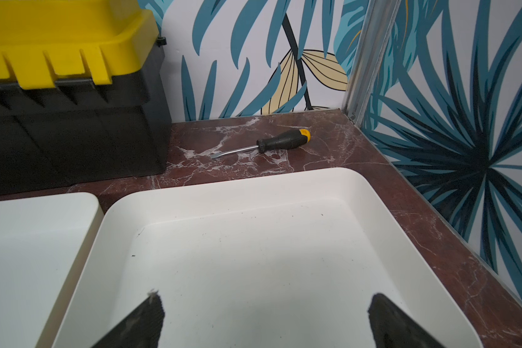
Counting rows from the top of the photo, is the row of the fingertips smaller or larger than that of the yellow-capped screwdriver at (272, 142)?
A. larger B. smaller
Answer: A
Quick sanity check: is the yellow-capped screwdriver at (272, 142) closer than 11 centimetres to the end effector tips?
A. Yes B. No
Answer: B
